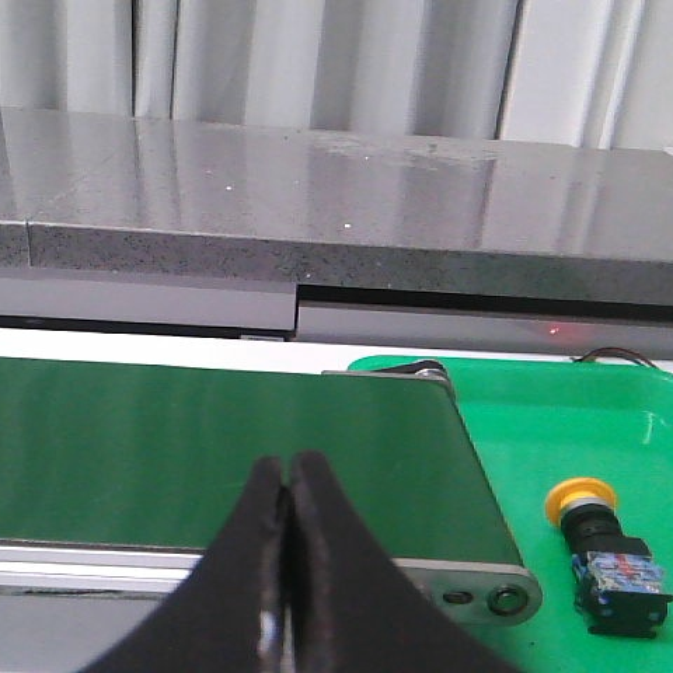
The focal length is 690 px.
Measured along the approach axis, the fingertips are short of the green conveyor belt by 192 mm.
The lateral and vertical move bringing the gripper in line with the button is 152 mm right and 156 mm down.
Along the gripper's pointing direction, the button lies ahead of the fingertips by 182 mm.
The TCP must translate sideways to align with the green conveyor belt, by 82 mm left.
